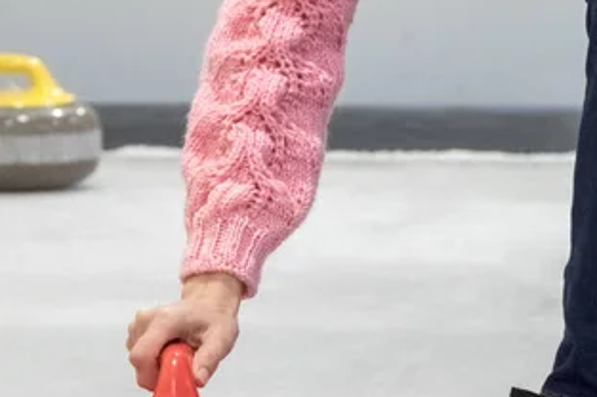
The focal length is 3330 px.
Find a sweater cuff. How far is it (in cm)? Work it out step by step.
Location: (227, 252)
Opposite edges: (185, 250), (267, 254)
Apparent size = √((267 - 185)² + (254 - 250)²) = 82 px
Actual size ≈ 6.6 cm
Distance from the camera = focal length · actual size / apparent size = 3330 · 6.6 / 82 = 268.0 cm
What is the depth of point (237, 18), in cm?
274.1
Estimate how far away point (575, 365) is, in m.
2.891
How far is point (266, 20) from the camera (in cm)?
272.2
